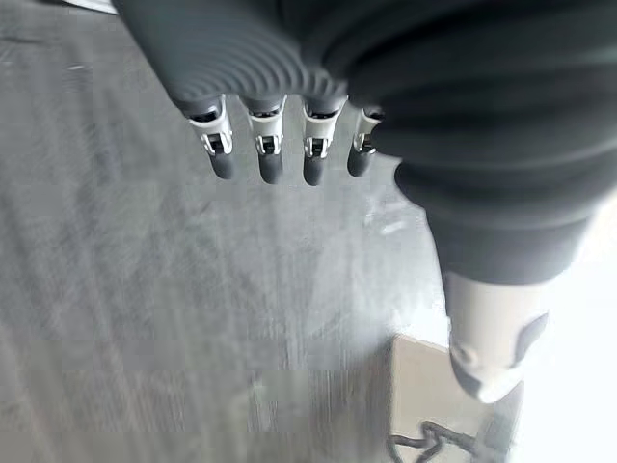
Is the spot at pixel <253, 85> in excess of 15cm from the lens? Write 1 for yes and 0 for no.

0

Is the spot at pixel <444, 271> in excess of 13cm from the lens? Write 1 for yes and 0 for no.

0

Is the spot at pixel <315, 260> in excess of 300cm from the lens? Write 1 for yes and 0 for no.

0

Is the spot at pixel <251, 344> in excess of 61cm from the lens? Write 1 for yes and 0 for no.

1

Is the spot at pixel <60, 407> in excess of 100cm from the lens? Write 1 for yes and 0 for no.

0

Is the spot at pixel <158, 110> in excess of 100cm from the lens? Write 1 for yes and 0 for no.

0

